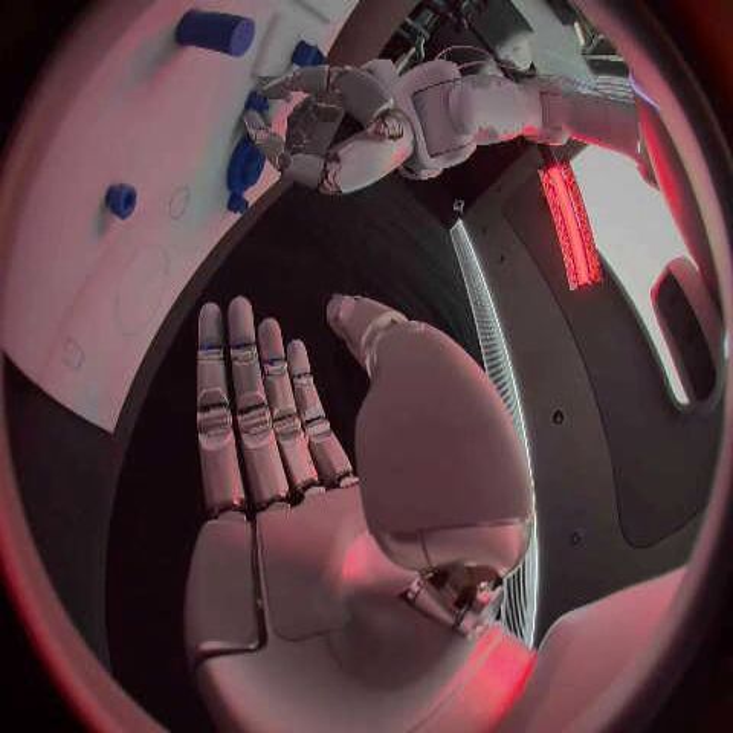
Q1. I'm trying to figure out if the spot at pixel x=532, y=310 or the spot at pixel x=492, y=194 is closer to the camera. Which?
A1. The spot at pixel x=532, y=310

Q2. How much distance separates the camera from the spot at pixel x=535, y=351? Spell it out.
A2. One hundred forty-four centimetres

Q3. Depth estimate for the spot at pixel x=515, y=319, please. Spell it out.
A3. One hundred seventy-one centimetres

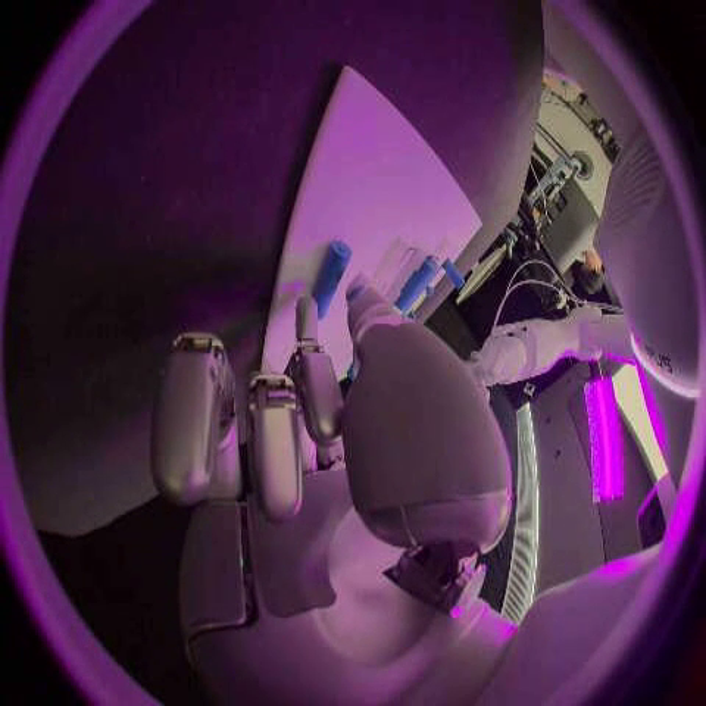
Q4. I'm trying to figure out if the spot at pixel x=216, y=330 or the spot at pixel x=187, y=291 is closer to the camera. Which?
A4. The spot at pixel x=187, y=291

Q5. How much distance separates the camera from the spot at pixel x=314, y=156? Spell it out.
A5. Seven centimetres

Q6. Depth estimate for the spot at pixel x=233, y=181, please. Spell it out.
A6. Six centimetres

